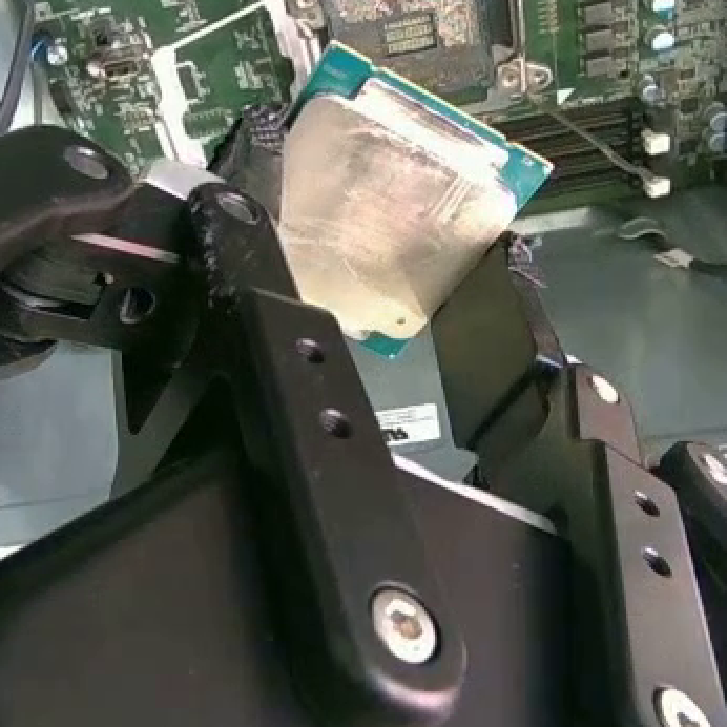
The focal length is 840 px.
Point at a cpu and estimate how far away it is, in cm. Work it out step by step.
Pixel: (387, 213)
Edges: (282, 152), (474, 262)
Apparent span = √((474 - 282)² + (262 - 152)²) = 221 px
Actual span ≈ 4.0 cm
Distance from the camera = focal length × actual span / apparent span = 840 × 4.0 / 221 = 15.2 cm
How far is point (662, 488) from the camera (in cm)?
9.9
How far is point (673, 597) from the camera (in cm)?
8.1
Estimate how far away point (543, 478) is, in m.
0.105
